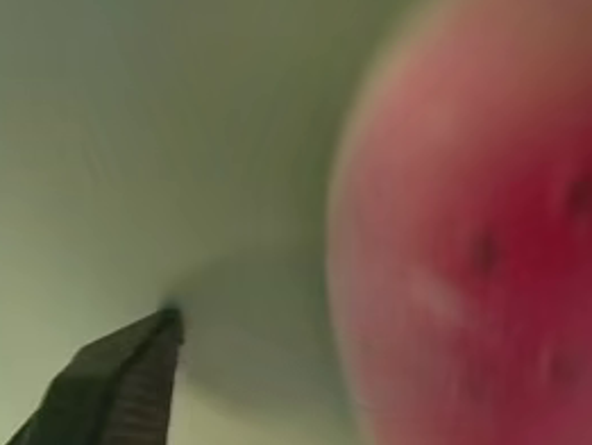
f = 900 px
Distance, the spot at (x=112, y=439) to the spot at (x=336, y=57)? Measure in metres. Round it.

Roughly 0.06 m in a straight line.

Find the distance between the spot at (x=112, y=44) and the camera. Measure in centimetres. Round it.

Its depth is about 11 cm.

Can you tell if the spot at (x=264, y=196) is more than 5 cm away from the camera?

Yes.

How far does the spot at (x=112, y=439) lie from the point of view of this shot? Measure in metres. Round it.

I'd estimate 0.10 m.

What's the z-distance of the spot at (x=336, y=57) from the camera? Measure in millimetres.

Its depth is about 118 mm.

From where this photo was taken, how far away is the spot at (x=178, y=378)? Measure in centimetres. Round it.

Approximately 14 cm.

